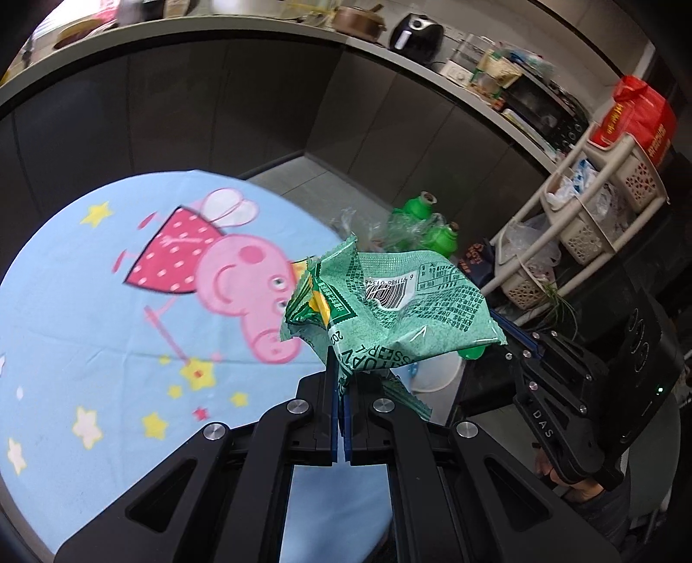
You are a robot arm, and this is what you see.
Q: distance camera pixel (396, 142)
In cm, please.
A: 114.4 centimeters
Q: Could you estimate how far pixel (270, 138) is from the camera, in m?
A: 1.098 meters
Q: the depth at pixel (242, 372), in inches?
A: 8.7 inches
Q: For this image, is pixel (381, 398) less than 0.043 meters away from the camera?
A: No
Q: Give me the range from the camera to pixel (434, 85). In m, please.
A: 0.858 meters
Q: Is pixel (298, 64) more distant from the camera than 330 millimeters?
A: Yes
